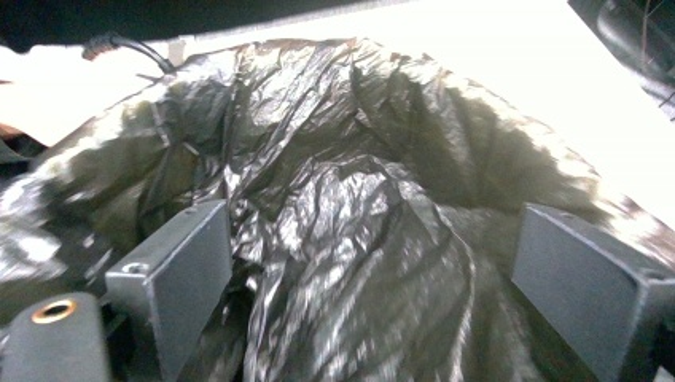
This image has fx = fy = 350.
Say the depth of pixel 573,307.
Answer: ~7.6 cm
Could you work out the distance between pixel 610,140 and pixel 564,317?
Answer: ~38.0 cm
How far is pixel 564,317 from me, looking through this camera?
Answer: ~7.9 cm
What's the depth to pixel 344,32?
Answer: ~43.4 cm
